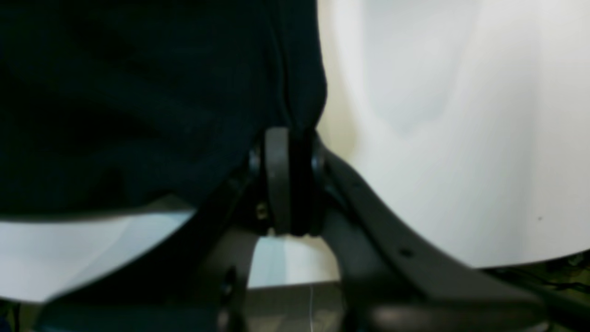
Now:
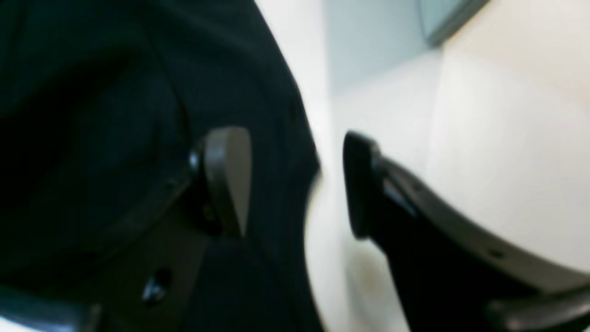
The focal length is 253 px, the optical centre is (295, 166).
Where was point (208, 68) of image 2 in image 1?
out of view
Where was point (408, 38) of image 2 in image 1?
out of view
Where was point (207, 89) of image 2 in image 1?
out of view
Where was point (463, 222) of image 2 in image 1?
on the gripper
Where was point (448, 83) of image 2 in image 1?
out of view
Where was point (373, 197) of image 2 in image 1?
on the gripper
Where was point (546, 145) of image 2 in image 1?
out of view
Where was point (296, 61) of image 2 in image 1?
out of view
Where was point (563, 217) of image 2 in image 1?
out of view
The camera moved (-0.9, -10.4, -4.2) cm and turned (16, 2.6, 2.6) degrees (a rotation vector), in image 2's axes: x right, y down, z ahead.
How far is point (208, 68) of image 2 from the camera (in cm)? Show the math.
In image 1: out of view, so can't triangulate
Depth by eye ≈ 20.3 cm
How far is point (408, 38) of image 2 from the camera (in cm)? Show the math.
In image 1: out of view, so can't triangulate
Depth by eye ≈ 29.5 cm
